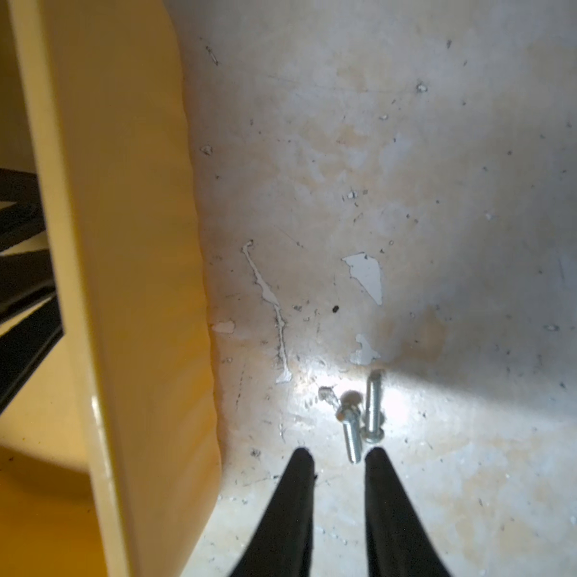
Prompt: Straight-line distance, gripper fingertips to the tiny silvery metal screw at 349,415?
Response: 39 mm.

